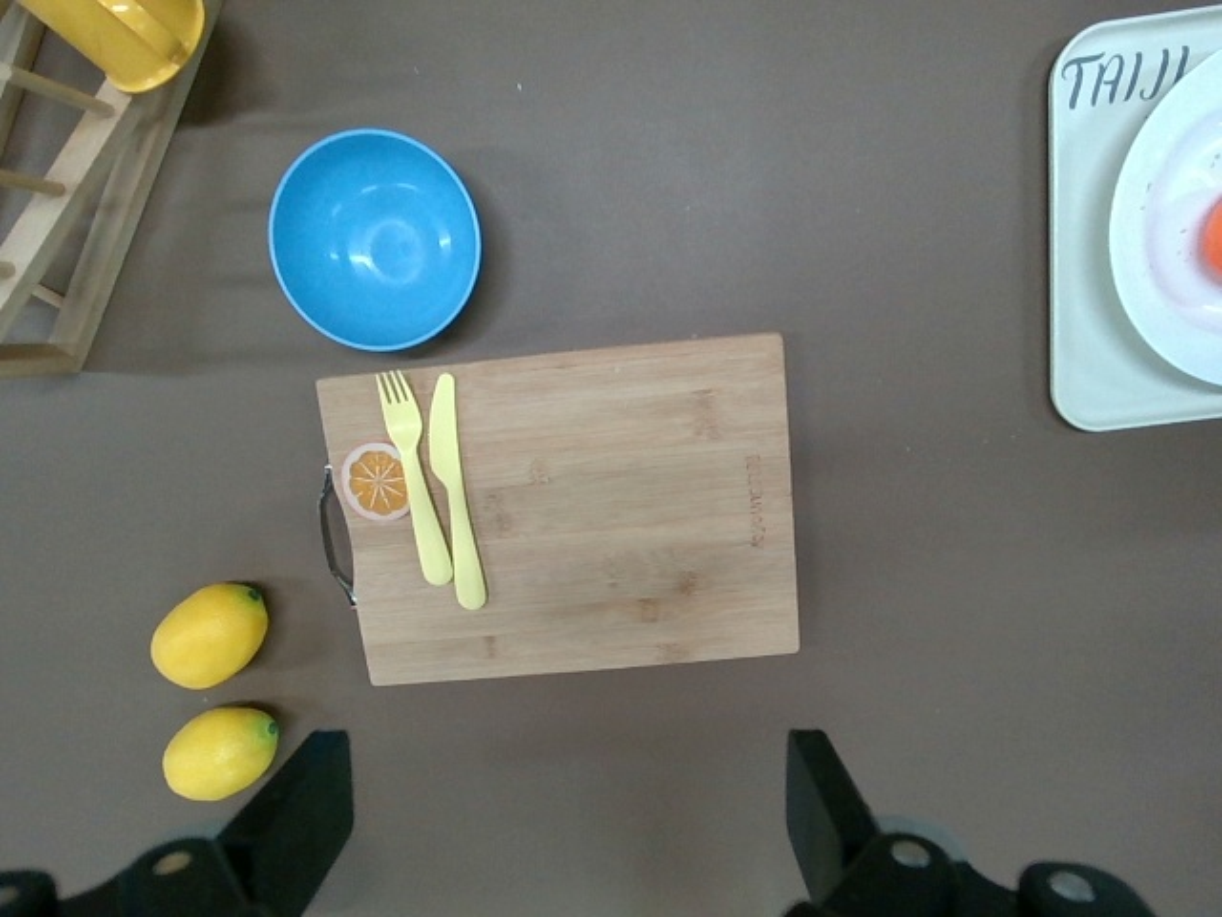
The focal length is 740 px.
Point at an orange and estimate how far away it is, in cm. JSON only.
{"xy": [375, 488], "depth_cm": 53.5}
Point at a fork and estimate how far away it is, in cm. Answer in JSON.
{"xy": [401, 411], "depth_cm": 52.2}
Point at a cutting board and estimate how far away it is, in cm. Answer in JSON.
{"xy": [631, 495], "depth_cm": 53.5}
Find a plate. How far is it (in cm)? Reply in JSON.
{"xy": [1169, 186], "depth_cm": 49.2}
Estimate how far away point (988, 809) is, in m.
0.59
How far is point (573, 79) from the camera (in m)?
0.49
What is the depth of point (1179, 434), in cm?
52.7
